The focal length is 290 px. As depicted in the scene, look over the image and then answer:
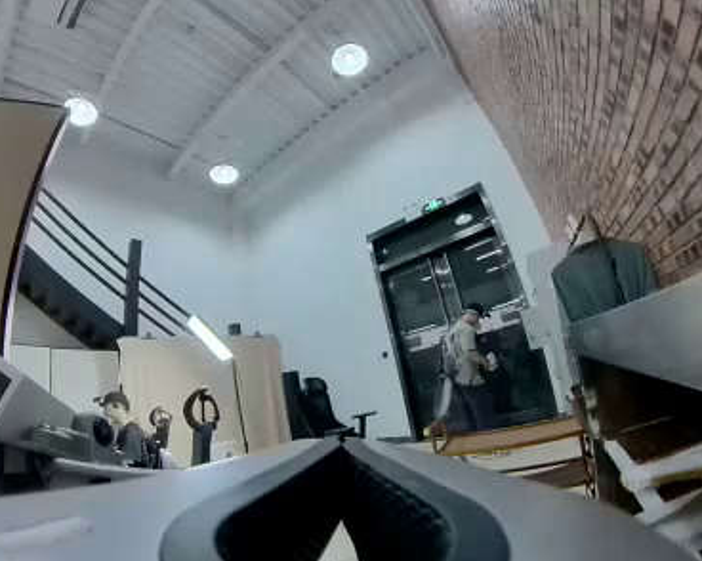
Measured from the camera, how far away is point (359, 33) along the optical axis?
3906 mm

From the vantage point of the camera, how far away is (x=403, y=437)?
3.879 m

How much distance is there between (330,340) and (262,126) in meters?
4.303

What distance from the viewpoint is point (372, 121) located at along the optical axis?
198.50 inches

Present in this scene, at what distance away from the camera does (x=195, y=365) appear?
2.952 meters

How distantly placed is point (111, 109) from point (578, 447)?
787.9cm

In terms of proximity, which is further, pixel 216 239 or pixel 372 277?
pixel 216 239

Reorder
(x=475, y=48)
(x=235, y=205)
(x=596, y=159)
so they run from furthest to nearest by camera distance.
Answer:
(x=235, y=205)
(x=475, y=48)
(x=596, y=159)

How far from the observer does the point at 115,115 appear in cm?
394.8

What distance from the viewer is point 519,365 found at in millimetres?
3323

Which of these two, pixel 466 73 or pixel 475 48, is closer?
pixel 475 48

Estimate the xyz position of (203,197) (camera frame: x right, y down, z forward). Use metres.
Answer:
(-3.304, -1.897, 6.018)

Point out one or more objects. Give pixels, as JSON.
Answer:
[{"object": "slippers", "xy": [681, 472]}]

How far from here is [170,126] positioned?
462.9cm

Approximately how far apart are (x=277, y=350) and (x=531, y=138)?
3.661 m

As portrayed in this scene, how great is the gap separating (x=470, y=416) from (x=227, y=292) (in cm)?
490.7

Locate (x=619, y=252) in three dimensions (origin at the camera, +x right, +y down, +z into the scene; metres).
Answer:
(1.111, -0.132, 0.953)

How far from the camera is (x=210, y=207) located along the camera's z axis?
6.099 meters
